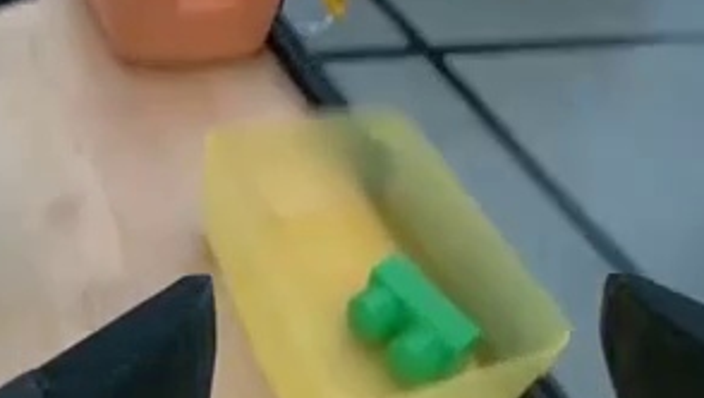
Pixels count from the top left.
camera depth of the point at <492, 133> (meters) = 2.13
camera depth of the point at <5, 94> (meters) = 0.49
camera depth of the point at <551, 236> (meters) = 1.86
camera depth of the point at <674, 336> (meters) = 0.09
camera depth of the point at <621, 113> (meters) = 2.36
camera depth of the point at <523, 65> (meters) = 2.46
